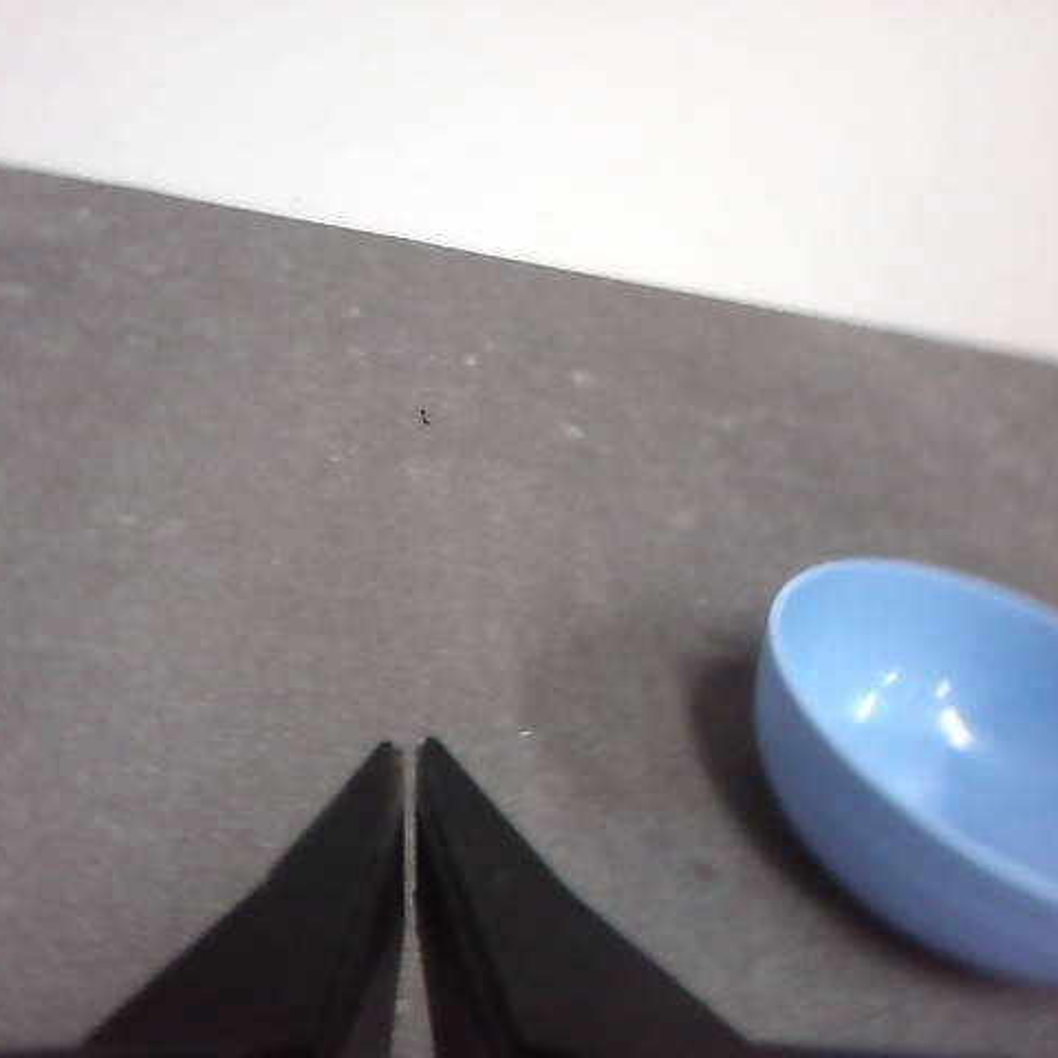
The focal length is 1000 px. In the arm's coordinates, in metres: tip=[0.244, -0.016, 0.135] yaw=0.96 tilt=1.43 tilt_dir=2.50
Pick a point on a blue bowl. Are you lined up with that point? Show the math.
Blue bowl: pixel (948, 763)
Spot straight below the gripper: below the picture
Error right in the picture ≈ 0.194 m
Error up in the picture ≈ 0.150 m
Picture right, in the arm's axes = (cos(yaw), sin(yaw)) = (cos(0.96), sin(0.96)) = (0.574, 0.819)
Picture up, in the arm's axes = (-sin(yaw), cos(yaw)) = (-0.819, 0.574)
Move = error right · picture right + error up · picture up = 0.194 · (0.574, 0.819) + 0.150 · (-0.819, 0.574) = (-0.011, 0.245) m
Goal = tip + move = (0.244, -0.016) + (-0.011, 0.245) = (0.233, 0.229) m
Length of the move = √((-0.011)² + 0.245²) = 0.245 m
Lined up (within 0.02 m)? 0.245 ≥ 0.02, so no
